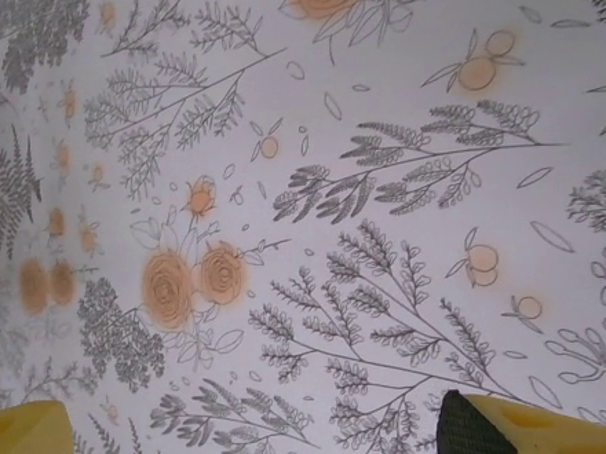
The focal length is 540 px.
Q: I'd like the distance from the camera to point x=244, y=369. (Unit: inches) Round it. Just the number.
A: 10
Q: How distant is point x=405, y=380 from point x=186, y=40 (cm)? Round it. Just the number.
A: 19
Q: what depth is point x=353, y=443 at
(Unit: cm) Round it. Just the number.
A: 21
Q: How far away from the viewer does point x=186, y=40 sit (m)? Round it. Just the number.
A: 0.26
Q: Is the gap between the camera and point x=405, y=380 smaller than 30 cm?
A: yes
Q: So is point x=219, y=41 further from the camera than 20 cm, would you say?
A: yes
